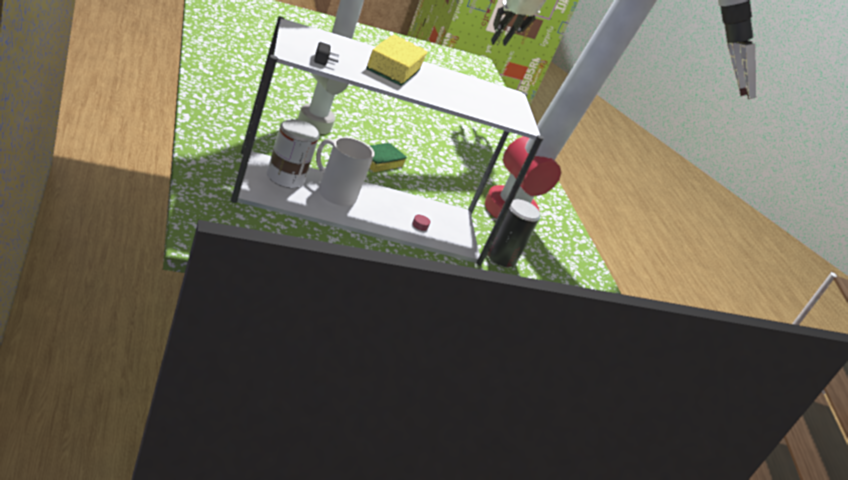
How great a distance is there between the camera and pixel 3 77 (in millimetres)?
1202

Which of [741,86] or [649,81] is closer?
[741,86]

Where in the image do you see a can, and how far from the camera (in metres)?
(514, 234), 1.636 metres

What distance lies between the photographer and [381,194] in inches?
67.97

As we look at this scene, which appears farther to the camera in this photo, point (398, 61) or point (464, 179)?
point (464, 179)

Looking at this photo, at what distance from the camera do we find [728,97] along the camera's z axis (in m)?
4.228

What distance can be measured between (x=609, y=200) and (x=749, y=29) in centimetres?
186.1

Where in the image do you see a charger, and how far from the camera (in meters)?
[324,54], 1.419 meters

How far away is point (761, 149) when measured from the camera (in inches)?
163.40

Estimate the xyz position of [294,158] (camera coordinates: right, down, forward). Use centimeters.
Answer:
(-23.5, -14.8, 158.5)

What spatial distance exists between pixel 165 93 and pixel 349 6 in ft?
5.321

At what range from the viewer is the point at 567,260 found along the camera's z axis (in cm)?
179.2

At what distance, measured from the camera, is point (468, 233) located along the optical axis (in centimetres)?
172.2

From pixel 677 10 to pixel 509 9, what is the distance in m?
2.700

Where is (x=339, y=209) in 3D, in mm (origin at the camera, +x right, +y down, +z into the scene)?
(-158, -57, 1628)

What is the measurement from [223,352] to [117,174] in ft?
5.912

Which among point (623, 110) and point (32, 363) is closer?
point (32, 363)

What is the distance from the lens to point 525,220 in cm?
161.7

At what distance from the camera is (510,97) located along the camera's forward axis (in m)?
1.614
